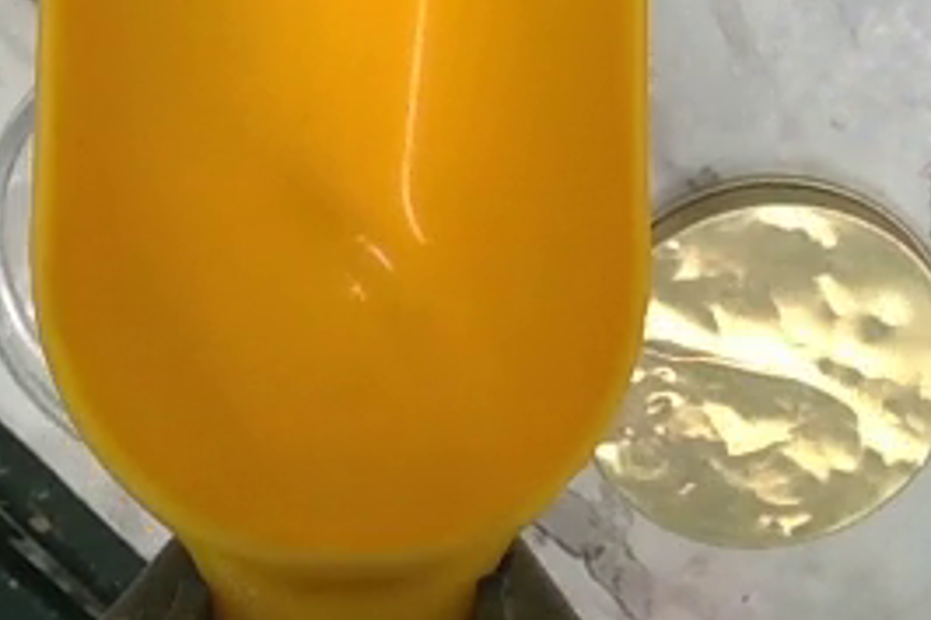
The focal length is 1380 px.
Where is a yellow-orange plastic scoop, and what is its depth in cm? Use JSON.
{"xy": [341, 173], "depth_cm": 11.6}
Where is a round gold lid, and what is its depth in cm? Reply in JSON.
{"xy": [792, 394], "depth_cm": 29.7}
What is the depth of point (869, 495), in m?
0.31
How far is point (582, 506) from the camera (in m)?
0.32
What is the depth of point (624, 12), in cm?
12.9
